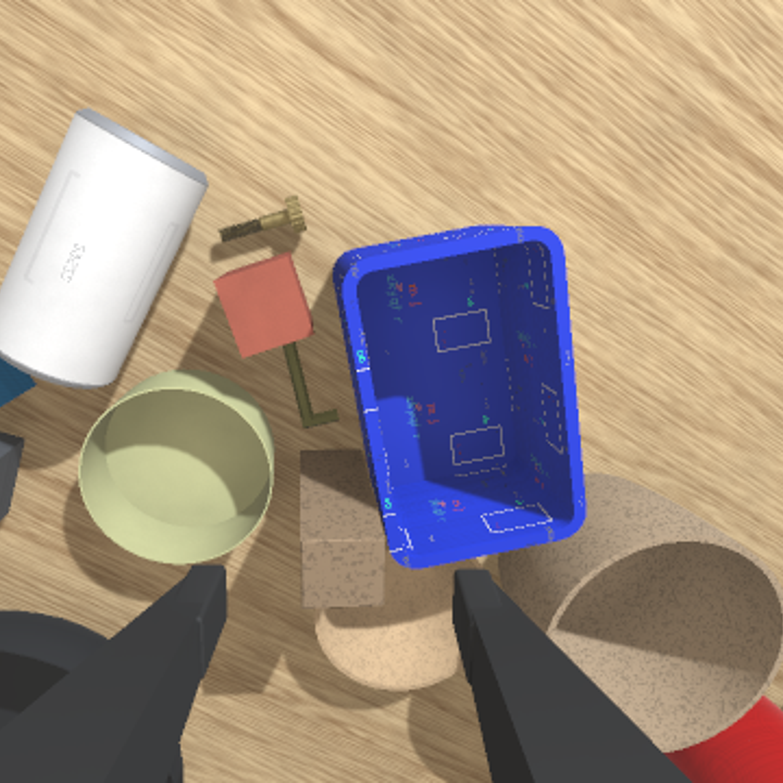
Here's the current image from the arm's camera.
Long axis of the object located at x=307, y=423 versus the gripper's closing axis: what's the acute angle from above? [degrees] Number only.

77

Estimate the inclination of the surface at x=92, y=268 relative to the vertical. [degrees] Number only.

75

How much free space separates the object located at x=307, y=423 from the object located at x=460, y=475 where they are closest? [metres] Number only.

0.012

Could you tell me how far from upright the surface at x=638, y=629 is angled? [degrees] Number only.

8

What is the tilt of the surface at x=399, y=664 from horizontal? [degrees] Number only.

52

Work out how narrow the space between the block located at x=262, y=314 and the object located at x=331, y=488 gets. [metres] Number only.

0.075

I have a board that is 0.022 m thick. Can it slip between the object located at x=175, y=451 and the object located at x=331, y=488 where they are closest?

no

